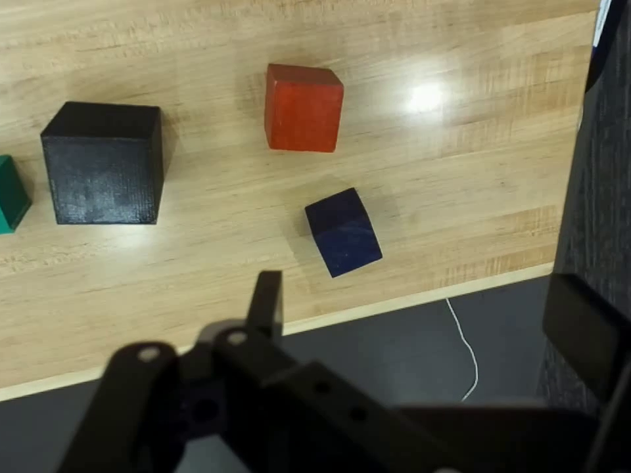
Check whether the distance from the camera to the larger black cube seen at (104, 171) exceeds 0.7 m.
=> nope
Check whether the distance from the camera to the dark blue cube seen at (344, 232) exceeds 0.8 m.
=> nope
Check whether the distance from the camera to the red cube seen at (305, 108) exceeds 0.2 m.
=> yep
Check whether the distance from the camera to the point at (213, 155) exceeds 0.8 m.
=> nope
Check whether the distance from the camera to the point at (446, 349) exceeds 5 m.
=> nope
